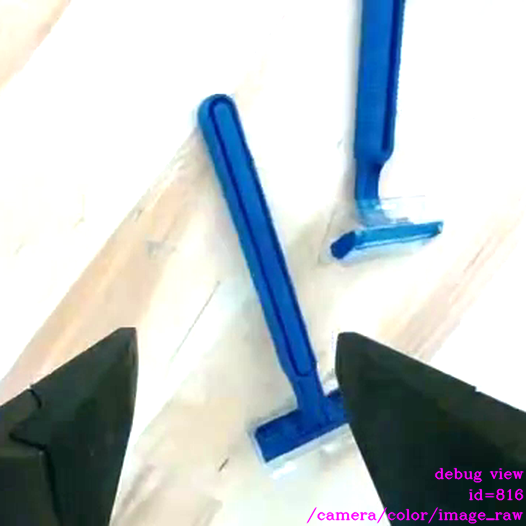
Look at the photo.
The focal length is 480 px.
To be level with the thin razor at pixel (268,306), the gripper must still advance 0.03 meters.
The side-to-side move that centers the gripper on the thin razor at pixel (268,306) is 0.01 meters to the right.
